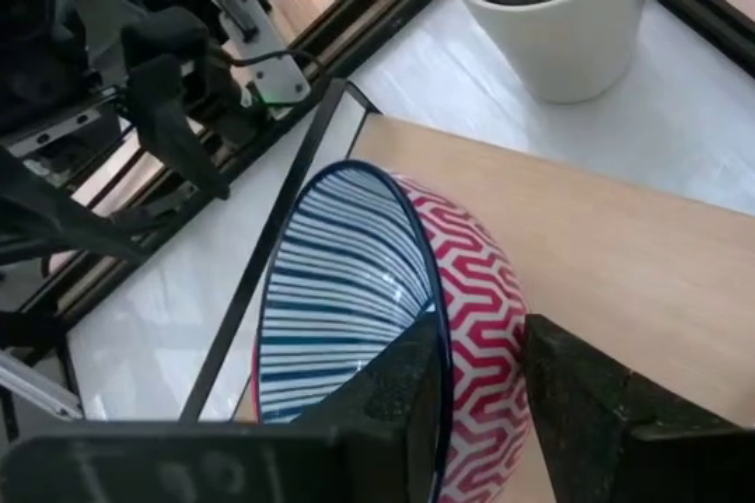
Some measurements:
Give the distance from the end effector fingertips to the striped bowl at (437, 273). 0.8 inches
